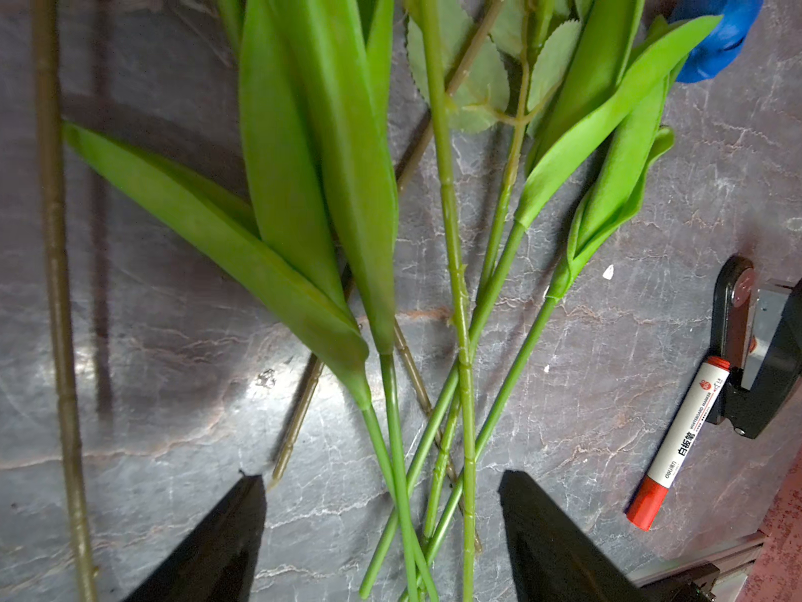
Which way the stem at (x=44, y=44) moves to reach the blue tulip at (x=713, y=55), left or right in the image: right.
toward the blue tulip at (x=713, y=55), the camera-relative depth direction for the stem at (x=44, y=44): farther
